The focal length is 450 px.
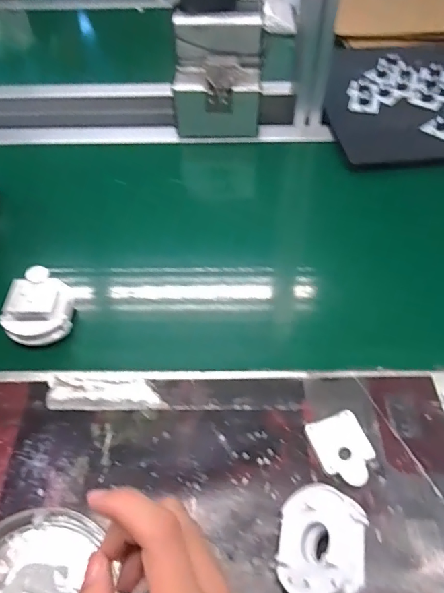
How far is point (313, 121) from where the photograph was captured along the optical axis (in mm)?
709

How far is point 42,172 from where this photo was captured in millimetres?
780

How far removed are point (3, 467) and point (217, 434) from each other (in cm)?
18.4

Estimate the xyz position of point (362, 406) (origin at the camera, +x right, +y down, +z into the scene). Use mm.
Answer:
(126, 98, 406)

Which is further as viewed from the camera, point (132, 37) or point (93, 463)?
point (132, 37)

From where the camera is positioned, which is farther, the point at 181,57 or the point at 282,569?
the point at 181,57

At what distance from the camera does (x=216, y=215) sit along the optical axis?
98.7 centimetres

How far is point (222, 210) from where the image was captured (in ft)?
3.215

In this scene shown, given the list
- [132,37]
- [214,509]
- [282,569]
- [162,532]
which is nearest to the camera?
[162,532]

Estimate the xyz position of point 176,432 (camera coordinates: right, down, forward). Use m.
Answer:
(-0.040, 0.119, 0.399)

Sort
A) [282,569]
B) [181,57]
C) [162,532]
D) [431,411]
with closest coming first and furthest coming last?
1. [162,532]
2. [282,569]
3. [431,411]
4. [181,57]

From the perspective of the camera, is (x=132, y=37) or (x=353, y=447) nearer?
(x=353, y=447)

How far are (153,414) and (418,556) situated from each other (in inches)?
9.21

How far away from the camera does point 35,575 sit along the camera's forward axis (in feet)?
1.094

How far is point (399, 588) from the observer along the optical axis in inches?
12.66

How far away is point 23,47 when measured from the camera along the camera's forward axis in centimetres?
127.2

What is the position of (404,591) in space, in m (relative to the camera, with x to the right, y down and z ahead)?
(0.129, 0.208, 0.320)

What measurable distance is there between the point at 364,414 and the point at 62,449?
0.266 m

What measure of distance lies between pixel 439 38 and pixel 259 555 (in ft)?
3.164

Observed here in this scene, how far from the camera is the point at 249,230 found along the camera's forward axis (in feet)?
3.289

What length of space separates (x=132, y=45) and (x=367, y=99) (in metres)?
1.083

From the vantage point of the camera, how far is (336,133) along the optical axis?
2.275 ft

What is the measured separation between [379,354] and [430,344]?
0.106 metres
